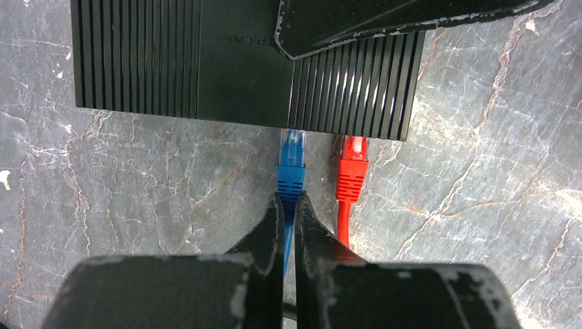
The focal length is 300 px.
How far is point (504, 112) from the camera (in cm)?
14.9
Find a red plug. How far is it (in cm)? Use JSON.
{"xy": [354, 162], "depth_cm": 13.8}
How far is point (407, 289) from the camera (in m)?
0.03
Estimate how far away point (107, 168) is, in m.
0.16
